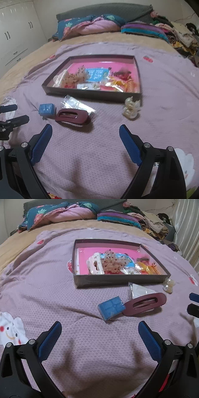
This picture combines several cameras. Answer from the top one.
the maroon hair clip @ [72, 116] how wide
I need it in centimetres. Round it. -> approx. 3 cm
